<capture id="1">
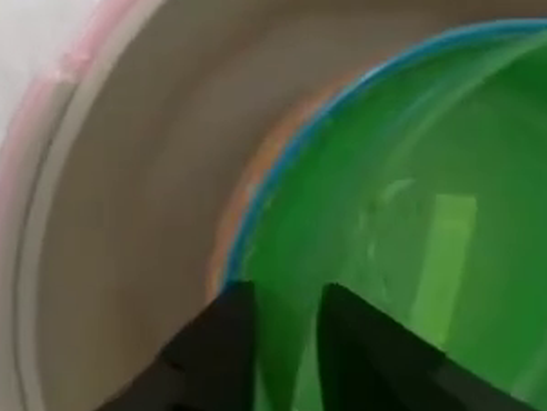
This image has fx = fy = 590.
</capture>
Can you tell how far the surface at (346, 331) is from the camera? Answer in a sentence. Looking through the camera, the surface at (346, 331) is about 8.5 centimeters away.
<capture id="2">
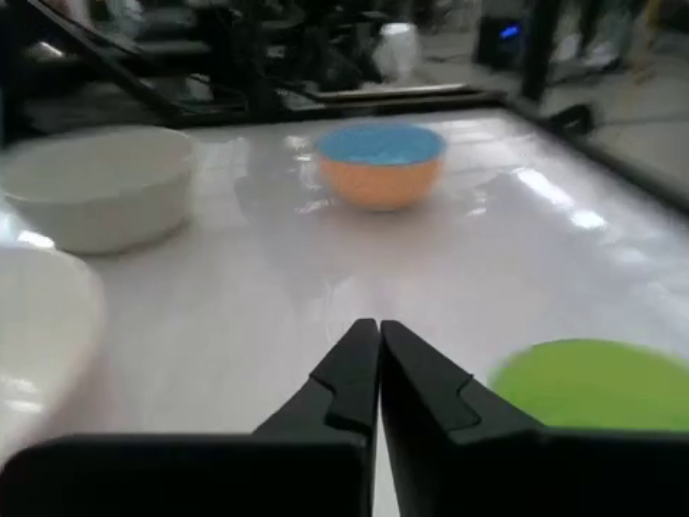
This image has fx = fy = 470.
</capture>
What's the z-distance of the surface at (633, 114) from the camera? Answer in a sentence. Seen from the camera, the surface at (633, 114) lies at a depth of 294.6 centimeters.
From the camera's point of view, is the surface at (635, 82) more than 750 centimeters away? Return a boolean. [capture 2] False
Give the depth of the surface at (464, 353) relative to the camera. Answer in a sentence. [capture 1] The estimated depth of the surface at (464, 353) from the camera is 15.2 centimeters.
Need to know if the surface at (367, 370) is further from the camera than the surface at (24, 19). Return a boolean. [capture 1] False
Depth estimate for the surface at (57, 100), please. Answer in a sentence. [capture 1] The surface at (57, 100) has a depth from the camera of 8.6 centimeters.
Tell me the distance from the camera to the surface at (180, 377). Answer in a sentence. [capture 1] The estimated depth of the surface at (180, 377) from the camera is 6.7 centimeters.
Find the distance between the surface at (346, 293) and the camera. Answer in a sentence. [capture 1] Relative to the camera, the surface at (346, 293) sits at a depth of 10.0 centimeters.
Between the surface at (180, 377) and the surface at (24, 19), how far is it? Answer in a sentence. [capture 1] A straight line from the surface at (24, 19) to the surface at (180, 377) would be 14.3 centimeters long.
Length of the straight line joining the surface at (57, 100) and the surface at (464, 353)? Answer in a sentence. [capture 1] The Euclidean distance from the surface at (57, 100) to the surface at (464, 353) measures 11.7 centimeters.
